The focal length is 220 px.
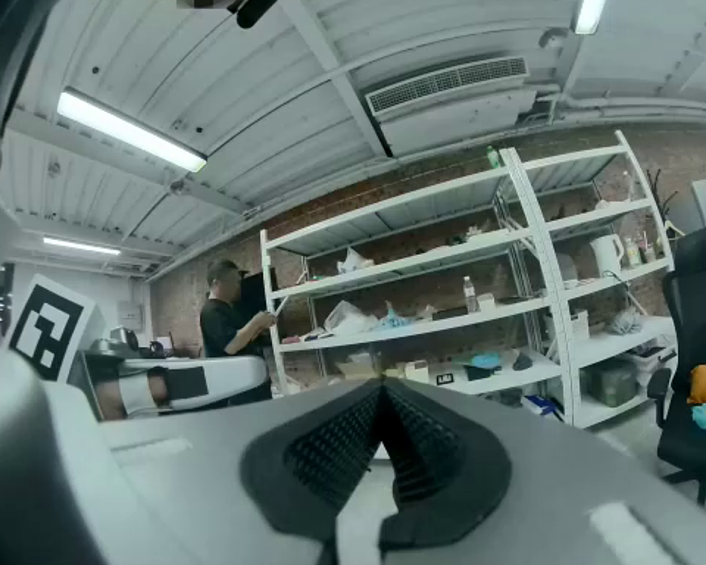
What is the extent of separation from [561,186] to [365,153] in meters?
1.933

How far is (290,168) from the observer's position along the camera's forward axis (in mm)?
2295

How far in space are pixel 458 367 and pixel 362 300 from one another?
3.341ft

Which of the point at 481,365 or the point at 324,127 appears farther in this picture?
the point at 324,127

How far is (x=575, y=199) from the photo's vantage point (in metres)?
1.251

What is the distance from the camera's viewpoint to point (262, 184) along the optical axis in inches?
98.59

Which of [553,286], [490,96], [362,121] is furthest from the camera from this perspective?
[362,121]

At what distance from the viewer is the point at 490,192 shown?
4.445 feet

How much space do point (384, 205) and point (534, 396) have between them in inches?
67.78

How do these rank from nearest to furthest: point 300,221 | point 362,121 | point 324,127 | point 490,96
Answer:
1. point 490,96
2. point 362,121
3. point 324,127
4. point 300,221

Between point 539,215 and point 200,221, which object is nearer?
point 539,215

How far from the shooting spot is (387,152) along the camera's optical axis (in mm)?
1981

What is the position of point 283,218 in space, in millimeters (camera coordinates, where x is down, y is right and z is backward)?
(-756, -848, -2575)

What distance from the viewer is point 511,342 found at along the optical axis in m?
1.490

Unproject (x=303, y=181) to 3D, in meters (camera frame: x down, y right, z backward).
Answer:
(-1.221, -0.624, -2.560)

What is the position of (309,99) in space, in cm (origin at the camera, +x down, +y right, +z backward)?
(-143.3, -38.6, -144.1)

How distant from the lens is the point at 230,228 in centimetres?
284.6

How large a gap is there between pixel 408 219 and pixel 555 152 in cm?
157.6

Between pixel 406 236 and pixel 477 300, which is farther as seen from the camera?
pixel 406 236

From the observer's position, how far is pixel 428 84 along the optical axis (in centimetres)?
116.5

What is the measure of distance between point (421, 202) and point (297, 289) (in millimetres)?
1079

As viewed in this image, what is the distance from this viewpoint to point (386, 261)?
6.557 feet

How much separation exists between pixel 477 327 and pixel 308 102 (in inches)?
90.16
